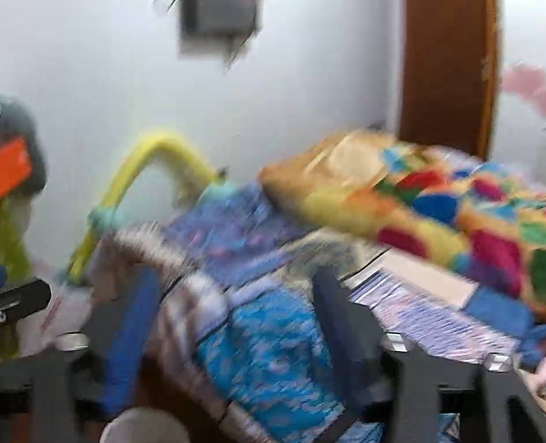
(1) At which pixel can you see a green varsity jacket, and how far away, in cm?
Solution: can't see any green varsity jacket
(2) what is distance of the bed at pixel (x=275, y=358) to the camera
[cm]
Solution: 54.3 cm
